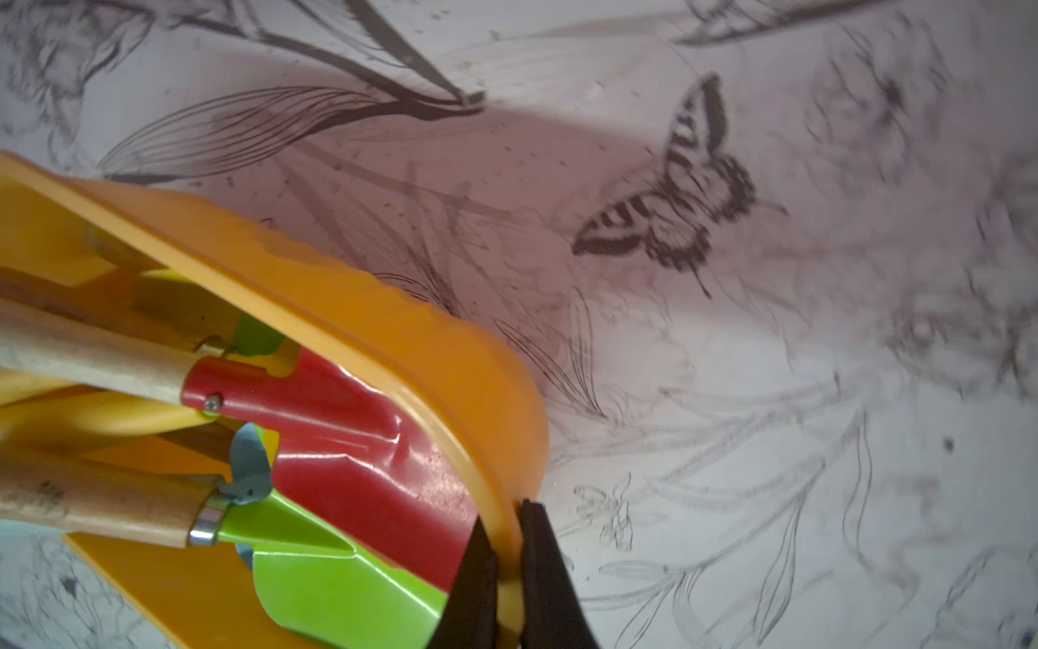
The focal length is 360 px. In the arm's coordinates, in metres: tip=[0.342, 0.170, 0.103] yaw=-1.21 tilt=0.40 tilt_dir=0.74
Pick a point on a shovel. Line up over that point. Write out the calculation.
Shovel: at (330, 591)
Where the gripper would land: (540, 406)
Gap right in the picture ≈ -0.077 m
Gap up in the picture ≈ -0.053 m
Picture right, in the arm's axes = (cos(yaw), sin(yaw)) = (cos(-1.21), sin(-1.21)) = (0.353, -0.936)
Picture up, in the arm's axes = (-sin(yaw), cos(yaw)) = (0.936, 0.353)
Move = gap right × picture right + gap up × picture up = -0.077 × (0.353, -0.936) + (-0.053) × (0.936, 0.353) = (-0.077, 0.053) m
Target = tip + move = (0.342, 0.170) + (-0.077, 0.053) = (0.265, 0.223) m
Distance to move = √((-0.077)² + 0.053²) = 0.093 m
Lined up before the move (within 0.02 m)? 0.093 ≥ 0.02, so no
